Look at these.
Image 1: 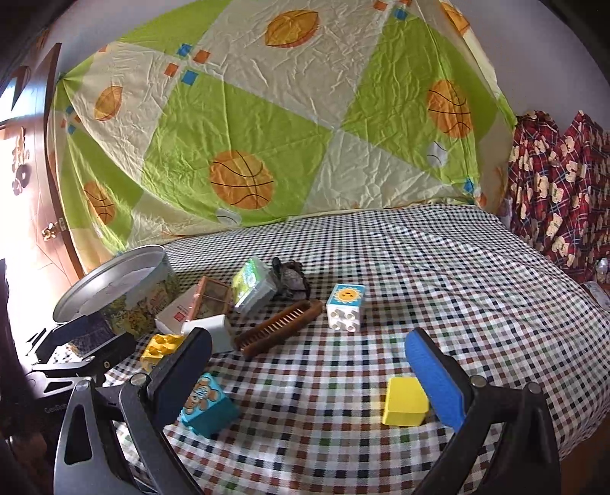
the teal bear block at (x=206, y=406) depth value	13.1cm
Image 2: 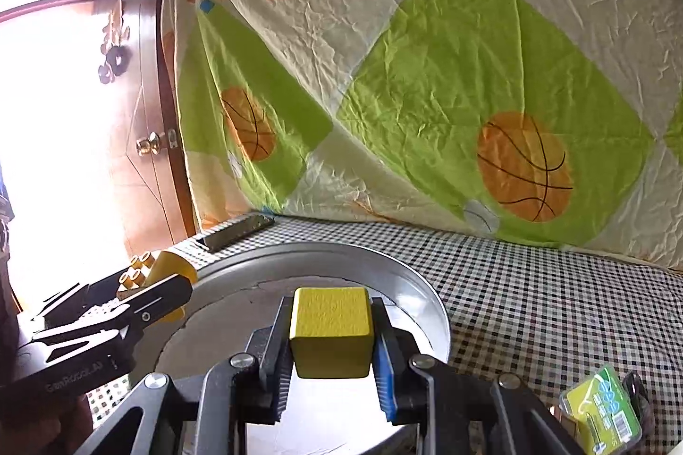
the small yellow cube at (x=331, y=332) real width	2.8cm
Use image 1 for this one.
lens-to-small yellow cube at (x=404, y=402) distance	12.2cm
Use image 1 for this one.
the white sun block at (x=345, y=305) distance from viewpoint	21.7cm
